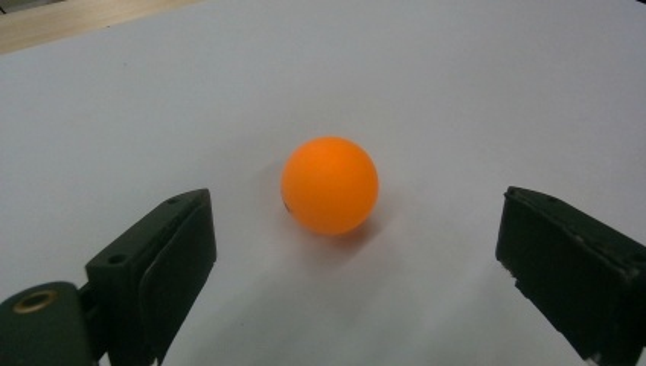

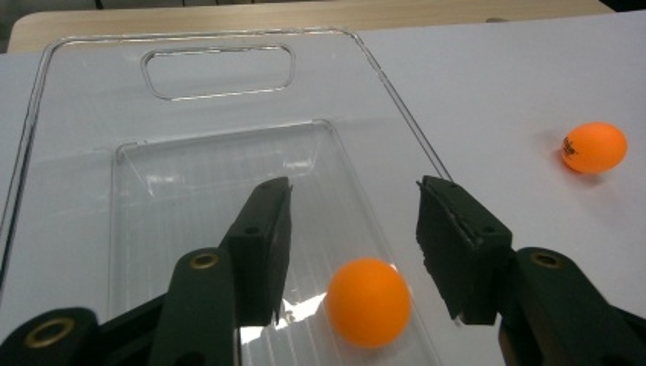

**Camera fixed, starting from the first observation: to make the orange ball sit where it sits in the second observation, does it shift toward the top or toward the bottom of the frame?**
Toward the bottom.

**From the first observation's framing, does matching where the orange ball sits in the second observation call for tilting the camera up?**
Yes.

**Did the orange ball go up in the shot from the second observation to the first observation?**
Yes.

